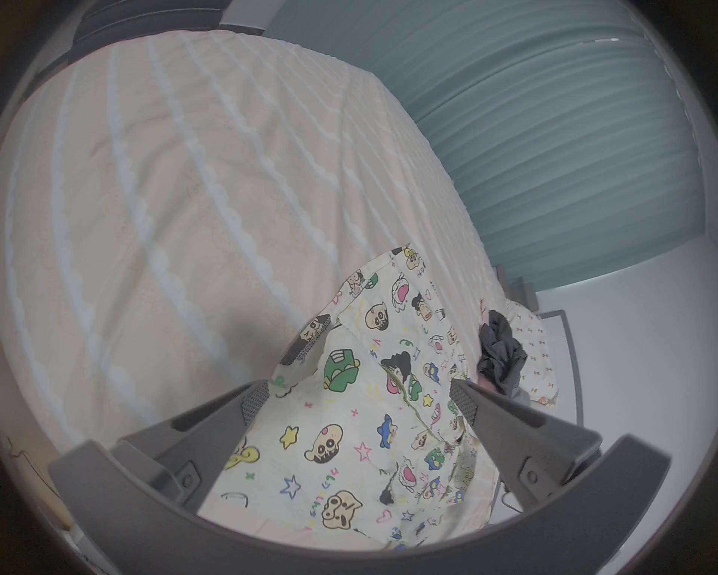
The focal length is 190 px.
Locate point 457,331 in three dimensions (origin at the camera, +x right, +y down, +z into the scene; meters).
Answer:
(0.250, 0.111, 0.451)

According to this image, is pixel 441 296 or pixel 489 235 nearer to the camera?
pixel 441 296

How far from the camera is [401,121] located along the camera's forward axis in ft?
2.157

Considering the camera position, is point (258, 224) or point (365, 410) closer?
point (258, 224)

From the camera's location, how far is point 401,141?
547 mm

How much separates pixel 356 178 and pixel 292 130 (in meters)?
0.130

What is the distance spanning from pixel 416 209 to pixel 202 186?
0.433 m

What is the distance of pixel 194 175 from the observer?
13.5 cm

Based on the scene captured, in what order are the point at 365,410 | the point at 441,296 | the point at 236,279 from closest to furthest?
1. the point at 236,279
2. the point at 365,410
3. the point at 441,296

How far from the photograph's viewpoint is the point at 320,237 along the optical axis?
0.222 metres

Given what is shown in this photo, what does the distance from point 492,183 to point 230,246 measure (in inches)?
60.34

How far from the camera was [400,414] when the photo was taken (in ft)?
0.778

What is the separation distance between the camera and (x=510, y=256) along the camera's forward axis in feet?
4.518

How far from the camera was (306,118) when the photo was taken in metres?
0.262

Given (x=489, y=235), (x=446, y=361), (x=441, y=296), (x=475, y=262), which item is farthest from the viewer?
(x=489, y=235)

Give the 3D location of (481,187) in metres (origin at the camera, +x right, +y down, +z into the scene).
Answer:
(0.862, -0.695, 1.116)

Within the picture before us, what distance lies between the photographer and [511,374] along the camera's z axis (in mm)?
457

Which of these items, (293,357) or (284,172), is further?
(284,172)

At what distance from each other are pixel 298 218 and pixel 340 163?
0.483 ft

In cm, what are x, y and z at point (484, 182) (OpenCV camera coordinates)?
(86.7, -72.0, 108.8)

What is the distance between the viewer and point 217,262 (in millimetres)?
144

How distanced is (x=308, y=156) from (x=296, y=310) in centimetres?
21.8

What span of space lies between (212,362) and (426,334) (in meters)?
0.319
